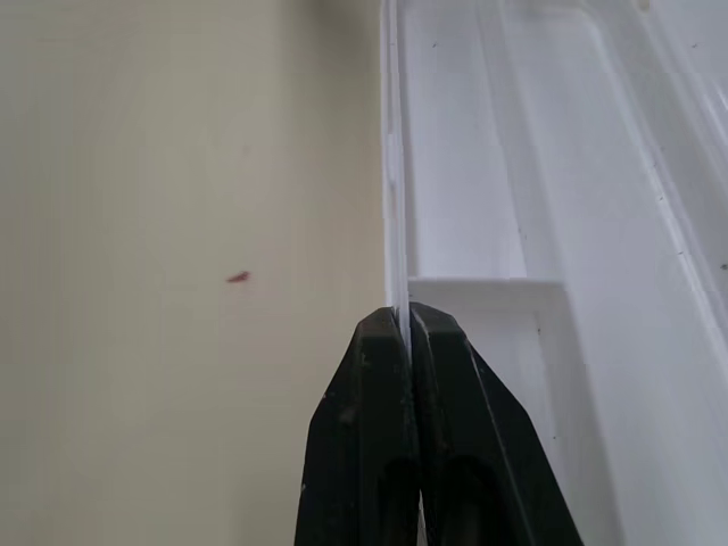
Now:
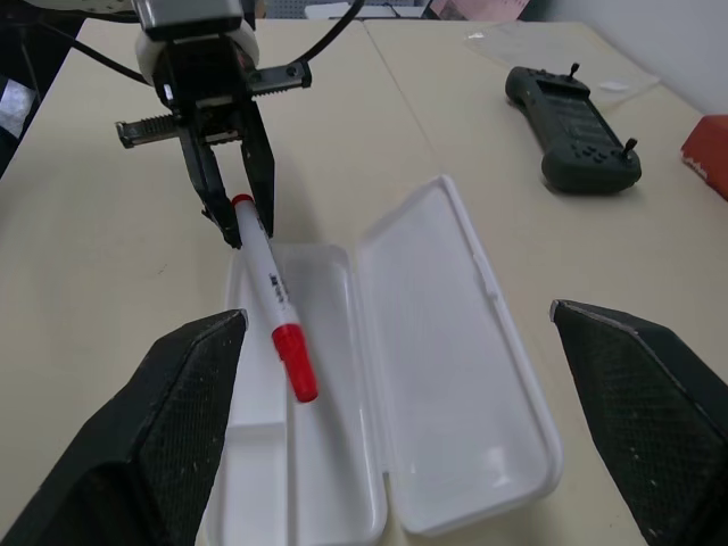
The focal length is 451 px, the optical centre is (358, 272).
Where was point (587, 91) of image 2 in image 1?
out of view
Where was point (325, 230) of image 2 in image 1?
out of view
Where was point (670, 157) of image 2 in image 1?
out of view
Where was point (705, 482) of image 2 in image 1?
on the gripper
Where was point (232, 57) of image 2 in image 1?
out of view
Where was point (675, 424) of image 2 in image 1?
on the gripper
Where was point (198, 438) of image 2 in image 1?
on the gripper
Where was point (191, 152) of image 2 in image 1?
out of view
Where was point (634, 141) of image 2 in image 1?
out of view
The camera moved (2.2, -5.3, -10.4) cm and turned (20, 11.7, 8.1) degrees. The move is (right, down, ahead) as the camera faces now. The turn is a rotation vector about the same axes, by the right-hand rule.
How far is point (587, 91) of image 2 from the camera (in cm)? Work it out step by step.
Same point in image 1: out of view, so can't triangulate
Depth: about 51.6 cm
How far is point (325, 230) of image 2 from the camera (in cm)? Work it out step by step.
Same point in image 1: out of view, so can't triangulate
Depth: about 35.9 cm
